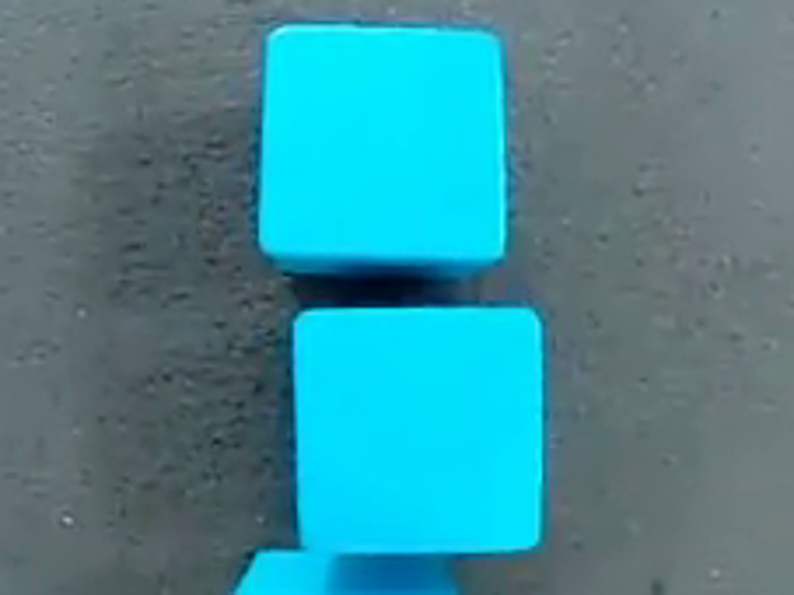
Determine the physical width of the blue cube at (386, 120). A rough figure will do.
0.03 meters
